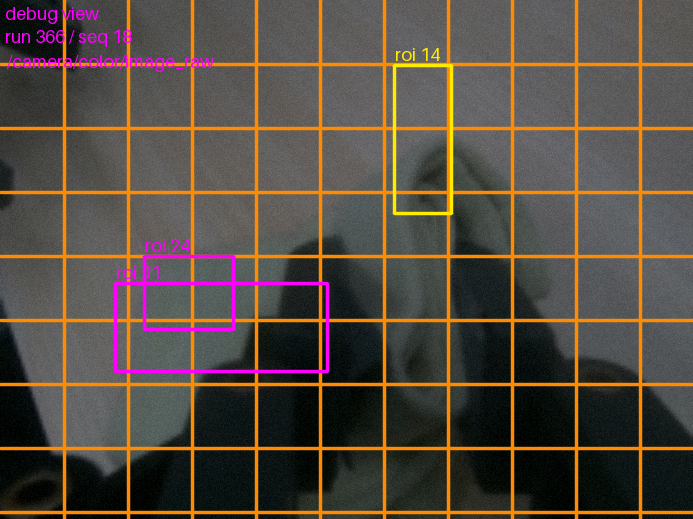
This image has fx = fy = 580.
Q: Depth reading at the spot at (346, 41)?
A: Around 168 millimeters.
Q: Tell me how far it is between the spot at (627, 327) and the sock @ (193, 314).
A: Around 92 millimeters.
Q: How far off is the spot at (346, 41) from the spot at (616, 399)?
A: Around 133 millimeters.
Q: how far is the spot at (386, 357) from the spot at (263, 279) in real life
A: Around 49 millimeters.
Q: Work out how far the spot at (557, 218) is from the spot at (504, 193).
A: Around 28 millimeters.
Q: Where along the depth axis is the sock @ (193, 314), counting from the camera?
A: Around 135 millimeters.
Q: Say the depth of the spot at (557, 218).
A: Around 126 millimeters.
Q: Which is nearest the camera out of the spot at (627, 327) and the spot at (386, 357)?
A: The spot at (386, 357).
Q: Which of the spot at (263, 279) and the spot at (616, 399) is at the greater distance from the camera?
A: The spot at (263, 279).
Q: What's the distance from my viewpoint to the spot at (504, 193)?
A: Around 104 millimeters.
